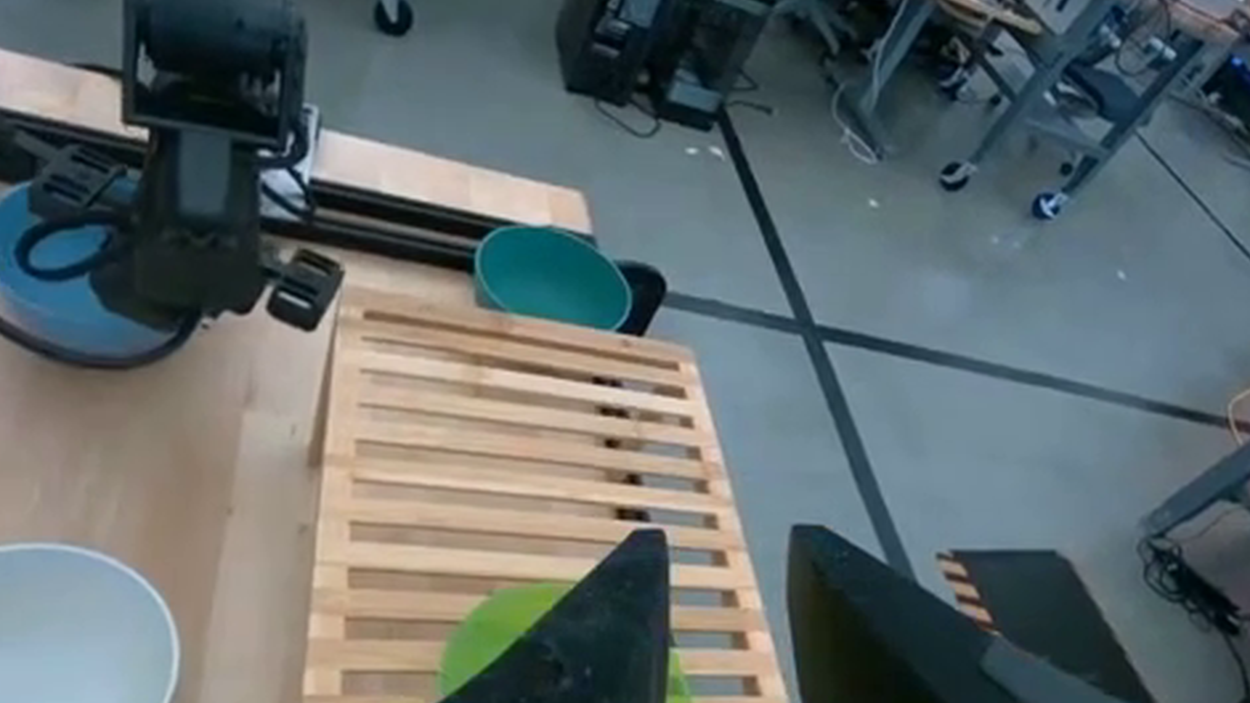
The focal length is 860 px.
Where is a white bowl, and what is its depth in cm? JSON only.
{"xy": [14, 643], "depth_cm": 47.3}
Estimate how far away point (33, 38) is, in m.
2.179
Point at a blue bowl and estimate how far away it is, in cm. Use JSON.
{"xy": [62, 314], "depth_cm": 61.1}
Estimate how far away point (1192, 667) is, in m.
2.230
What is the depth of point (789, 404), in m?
2.318
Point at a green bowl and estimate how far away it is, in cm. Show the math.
Position in the image: (545, 274)
Edges: (475, 260), (626, 288)
Size in the image = sqrt((626 - 475)^2 + (288 - 260)^2) = 154 px
Actual size ≈ 14.8 cm
Depth = focal length * actual size / size in the image = 860 * 14.8 / 154 = 82.6 cm
